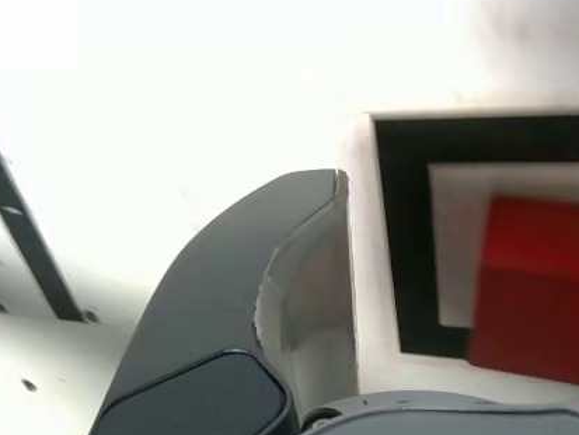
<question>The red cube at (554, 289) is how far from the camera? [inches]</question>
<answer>5.6</answer>
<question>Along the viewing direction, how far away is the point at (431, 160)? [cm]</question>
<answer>17.8</answer>
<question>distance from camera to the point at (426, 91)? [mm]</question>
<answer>167</answer>
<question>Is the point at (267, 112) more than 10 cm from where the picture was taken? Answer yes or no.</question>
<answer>Yes</answer>
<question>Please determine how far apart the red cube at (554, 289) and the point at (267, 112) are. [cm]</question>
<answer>10.9</answer>
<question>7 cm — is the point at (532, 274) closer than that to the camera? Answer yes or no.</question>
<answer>No</answer>
